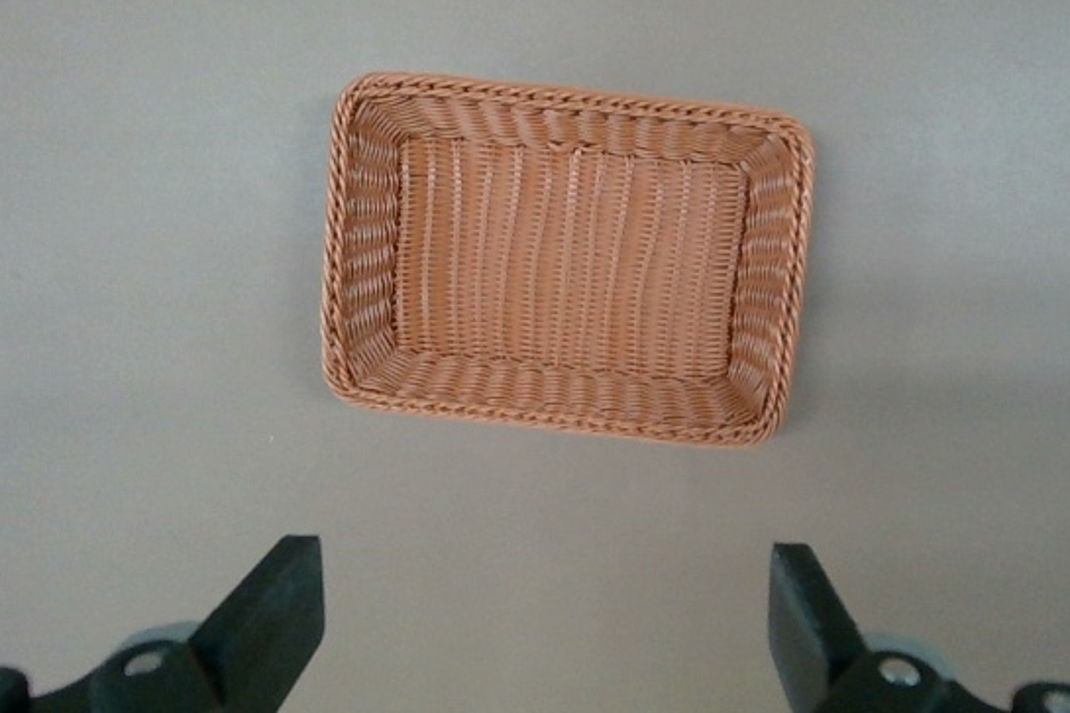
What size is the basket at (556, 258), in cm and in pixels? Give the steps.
Actual size: about 34.6 cm
Edge pixels: (326, 234), (802, 284)
Apparent size = sqrt((802 - 326)^2 + (284 - 234)^2) = 479 px
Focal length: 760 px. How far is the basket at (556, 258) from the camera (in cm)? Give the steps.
Depth = focal length * actual size / apparent size = 760 * 34.6 / 479 = 54.9 cm
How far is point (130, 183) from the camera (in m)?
0.61
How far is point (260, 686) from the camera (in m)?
0.12
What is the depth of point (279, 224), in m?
0.61
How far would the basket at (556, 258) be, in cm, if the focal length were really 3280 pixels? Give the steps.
Depth = focal length * actual size / apparent size = 3280 * 34.6 / 479 = 236.9 cm
